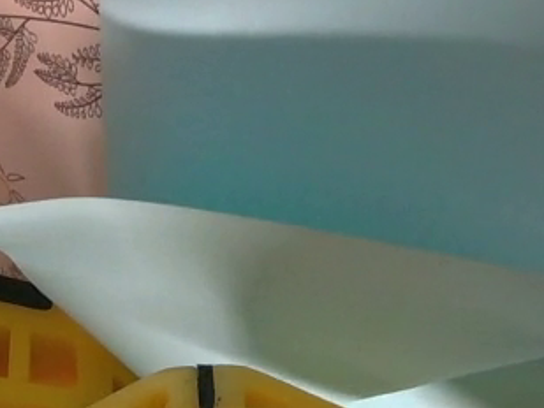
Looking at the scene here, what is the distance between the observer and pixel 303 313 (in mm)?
82

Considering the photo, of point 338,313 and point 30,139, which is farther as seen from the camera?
point 30,139

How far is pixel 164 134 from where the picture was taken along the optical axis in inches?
4.51

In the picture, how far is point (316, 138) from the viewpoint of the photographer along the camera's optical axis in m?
0.097

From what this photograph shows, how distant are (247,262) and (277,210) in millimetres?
24

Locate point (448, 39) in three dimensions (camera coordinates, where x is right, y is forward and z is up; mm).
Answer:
(20, 81, 19)

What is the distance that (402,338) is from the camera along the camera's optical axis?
0.258 ft

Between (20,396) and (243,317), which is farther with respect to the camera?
(20,396)

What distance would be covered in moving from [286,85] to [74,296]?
0.046 metres

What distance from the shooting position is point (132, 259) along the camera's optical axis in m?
0.094

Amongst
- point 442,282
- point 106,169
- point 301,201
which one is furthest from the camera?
point 106,169

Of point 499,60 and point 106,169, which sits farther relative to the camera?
point 106,169

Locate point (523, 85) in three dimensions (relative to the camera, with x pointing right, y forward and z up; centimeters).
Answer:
(2.8, 7.9, 1.3)

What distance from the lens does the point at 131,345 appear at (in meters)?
0.103

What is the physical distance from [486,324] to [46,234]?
63 millimetres

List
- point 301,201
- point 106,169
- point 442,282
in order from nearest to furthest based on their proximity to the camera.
point 442,282 → point 301,201 → point 106,169

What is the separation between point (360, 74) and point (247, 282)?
1.19 inches

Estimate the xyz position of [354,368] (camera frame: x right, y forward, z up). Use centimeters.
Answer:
(0.9, 8.3, -1.9)

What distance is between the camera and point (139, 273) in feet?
0.310

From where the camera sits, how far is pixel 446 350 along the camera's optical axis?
0.079 m

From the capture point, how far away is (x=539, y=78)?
0.077 m
